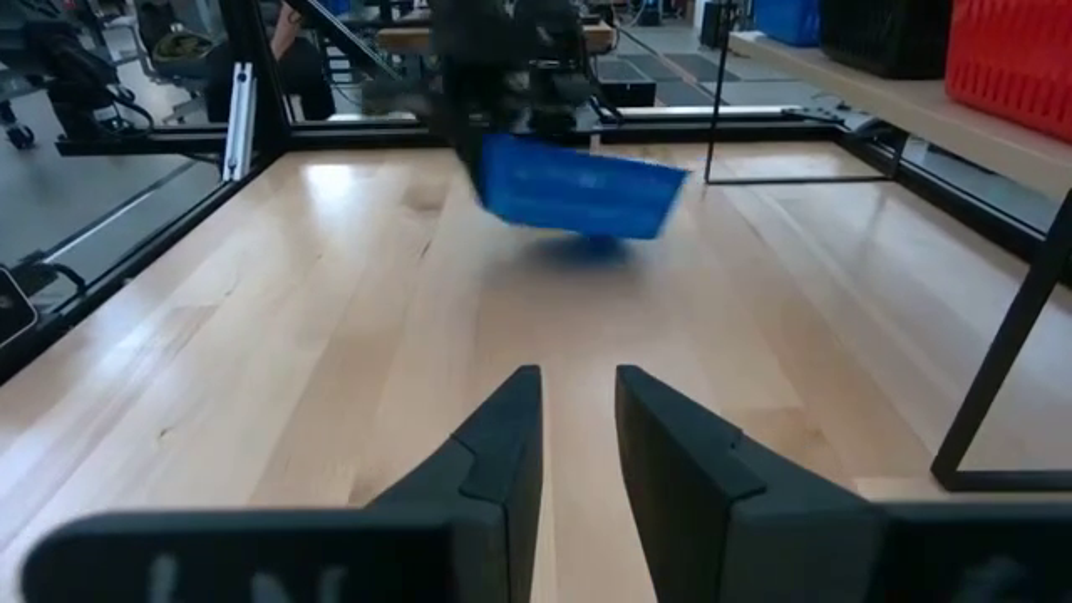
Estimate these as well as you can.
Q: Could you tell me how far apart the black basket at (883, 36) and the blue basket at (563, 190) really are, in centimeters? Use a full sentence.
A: The estimated distance from the blue basket at (563, 190) to the black basket at (883, 36) is 22.0 cm.
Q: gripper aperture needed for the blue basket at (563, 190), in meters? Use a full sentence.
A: The estimated width of the blue basket at (563, 190) is 0.058 m.
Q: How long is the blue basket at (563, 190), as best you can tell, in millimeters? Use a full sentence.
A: The length of the blue basket at (563, 190) is about 151 mm.
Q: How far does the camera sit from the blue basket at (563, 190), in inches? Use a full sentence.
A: From the viewpoint of this photo, the blue basket at (563, 190) is 16.2 in away.
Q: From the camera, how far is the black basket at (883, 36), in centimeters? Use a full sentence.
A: The distance between the lens and the black basket at (883, 36) is 32.0 cm.
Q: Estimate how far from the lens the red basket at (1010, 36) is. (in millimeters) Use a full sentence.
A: From the lens, the red basket at (1010, 36) is about 230 mm away.
